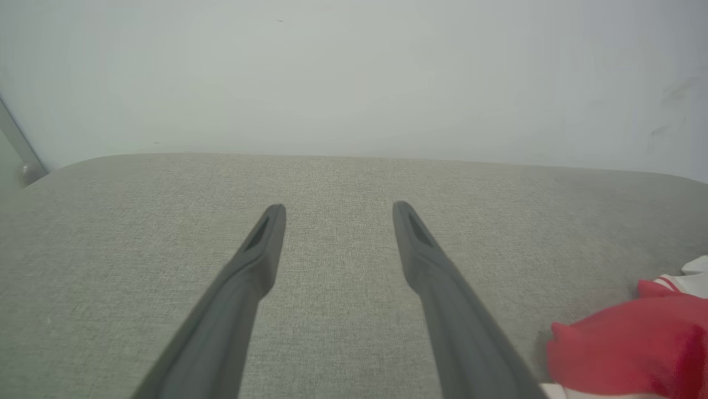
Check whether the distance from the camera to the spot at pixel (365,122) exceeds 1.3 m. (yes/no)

no

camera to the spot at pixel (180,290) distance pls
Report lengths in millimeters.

Approximately 201 mm.

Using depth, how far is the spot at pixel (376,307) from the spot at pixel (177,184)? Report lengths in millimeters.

Roughly 267 mm.

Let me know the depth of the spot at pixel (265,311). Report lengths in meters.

I'd say 0.192 m.

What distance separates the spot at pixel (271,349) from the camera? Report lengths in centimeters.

17.1 cm from the camera.

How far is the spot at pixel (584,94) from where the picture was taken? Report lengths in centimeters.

Looks like 54.2 cm.

